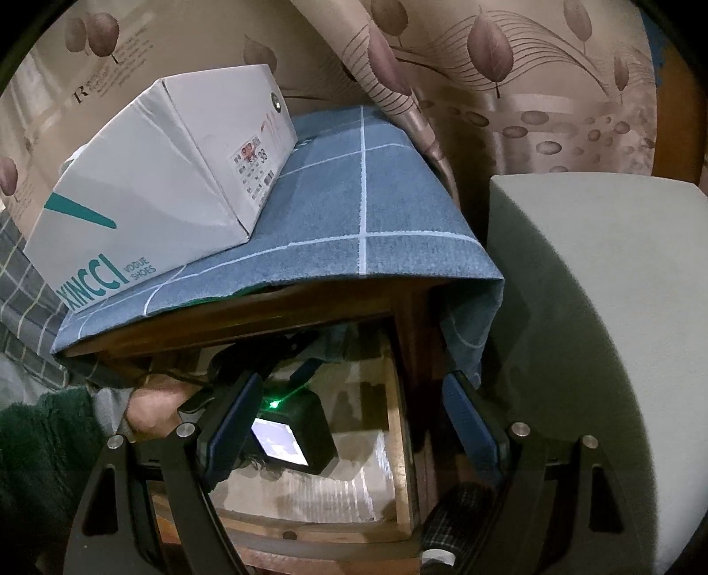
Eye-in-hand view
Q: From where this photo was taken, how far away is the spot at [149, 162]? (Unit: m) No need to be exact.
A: 0.10 metres
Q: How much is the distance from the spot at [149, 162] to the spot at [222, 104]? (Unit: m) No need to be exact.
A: 0.07 metres
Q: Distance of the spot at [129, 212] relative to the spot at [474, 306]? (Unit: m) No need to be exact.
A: 0.21 metres
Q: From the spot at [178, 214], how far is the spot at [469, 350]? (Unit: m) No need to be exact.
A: 0.20 metres
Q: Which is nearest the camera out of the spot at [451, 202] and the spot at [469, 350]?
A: the spot at [451, 202]
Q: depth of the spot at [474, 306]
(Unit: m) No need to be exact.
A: 0.14 metres
